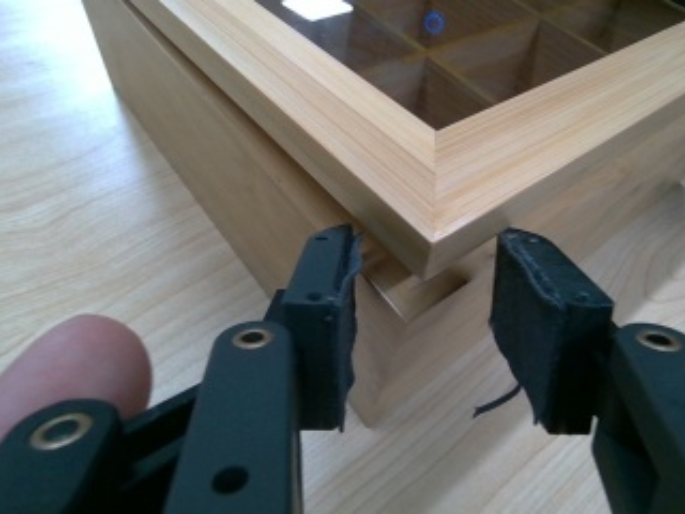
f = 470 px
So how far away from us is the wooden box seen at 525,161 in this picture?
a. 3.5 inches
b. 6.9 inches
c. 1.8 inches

a

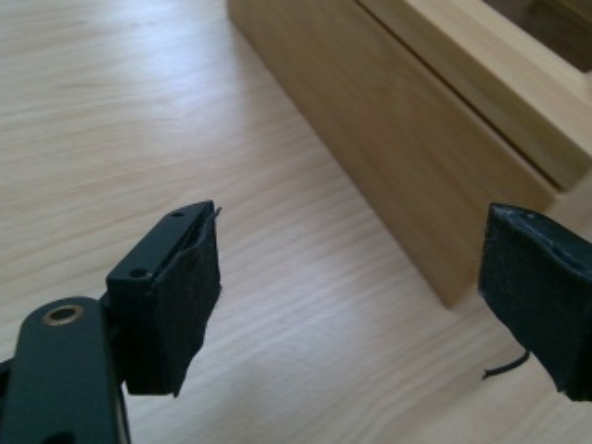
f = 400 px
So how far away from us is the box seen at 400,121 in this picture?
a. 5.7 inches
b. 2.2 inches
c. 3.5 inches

a

